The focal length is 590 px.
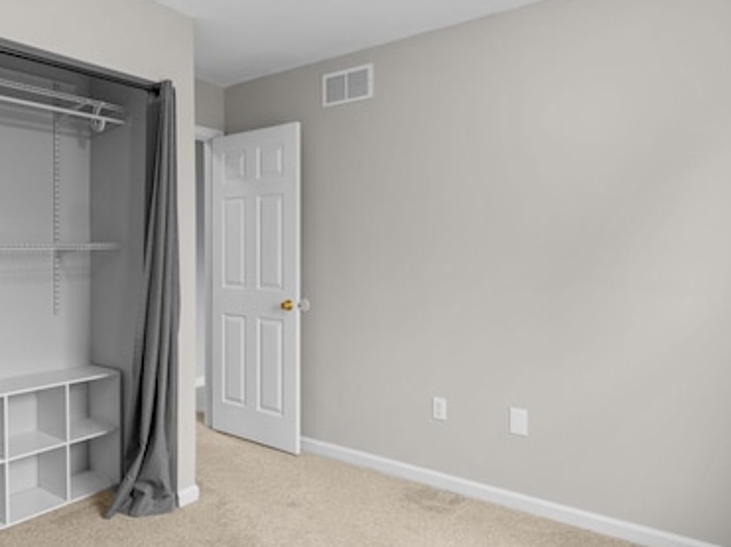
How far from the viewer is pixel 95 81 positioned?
300 cm

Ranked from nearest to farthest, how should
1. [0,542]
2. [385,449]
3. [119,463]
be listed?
[0,542] < [119,463] < [385,449]

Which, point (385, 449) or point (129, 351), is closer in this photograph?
point (129, 351)

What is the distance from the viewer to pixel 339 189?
11.9 ft

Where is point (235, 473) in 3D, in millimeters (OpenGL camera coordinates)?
(-753, -1132, -3351)

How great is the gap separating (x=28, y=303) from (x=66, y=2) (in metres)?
1.48

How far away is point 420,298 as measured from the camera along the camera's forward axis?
133 inches

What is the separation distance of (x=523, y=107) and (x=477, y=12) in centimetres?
54

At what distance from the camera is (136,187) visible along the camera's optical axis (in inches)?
116

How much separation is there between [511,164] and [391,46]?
3.28ft

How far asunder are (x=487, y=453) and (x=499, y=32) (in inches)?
84.3

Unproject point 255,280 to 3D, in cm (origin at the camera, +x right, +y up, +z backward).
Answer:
(-73, -4, -378)

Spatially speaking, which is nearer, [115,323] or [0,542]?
[0,542]

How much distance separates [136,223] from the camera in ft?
9.63

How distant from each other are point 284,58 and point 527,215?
5.66ft

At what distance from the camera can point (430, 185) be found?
3.31 meters

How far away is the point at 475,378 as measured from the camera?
3.23m

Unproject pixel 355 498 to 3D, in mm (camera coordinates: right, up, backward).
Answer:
(-70, -1153, -3126)

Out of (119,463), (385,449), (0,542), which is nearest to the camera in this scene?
(0,542)

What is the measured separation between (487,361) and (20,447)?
2337 millimetres

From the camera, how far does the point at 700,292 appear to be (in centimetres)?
268

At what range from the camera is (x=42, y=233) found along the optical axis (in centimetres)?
290
